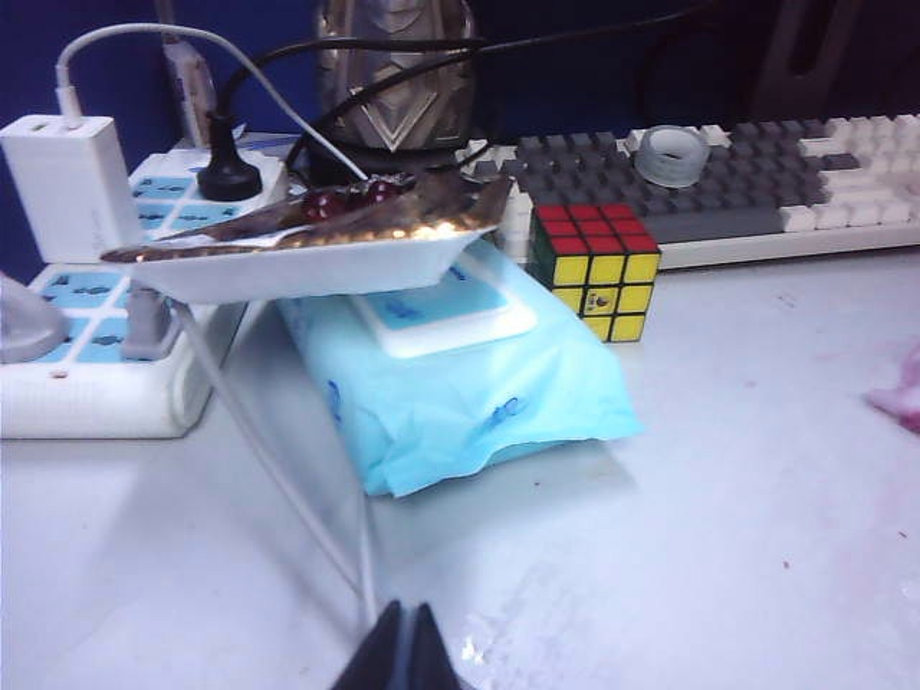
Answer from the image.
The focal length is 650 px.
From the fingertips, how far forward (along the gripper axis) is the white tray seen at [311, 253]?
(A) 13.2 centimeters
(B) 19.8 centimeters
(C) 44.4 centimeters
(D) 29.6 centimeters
(A)
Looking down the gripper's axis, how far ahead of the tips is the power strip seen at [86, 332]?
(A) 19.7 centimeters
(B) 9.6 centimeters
(A)
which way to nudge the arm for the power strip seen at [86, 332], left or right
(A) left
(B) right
(A)
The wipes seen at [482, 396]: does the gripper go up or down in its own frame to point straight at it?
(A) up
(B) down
(B)
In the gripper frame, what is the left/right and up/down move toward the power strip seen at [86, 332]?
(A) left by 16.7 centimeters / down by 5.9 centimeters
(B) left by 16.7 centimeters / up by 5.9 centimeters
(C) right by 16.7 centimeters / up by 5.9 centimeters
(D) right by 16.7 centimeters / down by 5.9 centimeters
(A)
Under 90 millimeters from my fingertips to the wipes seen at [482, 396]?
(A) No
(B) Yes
(A)
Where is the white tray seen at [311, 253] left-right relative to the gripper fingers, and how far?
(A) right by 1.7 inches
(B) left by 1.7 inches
(B)
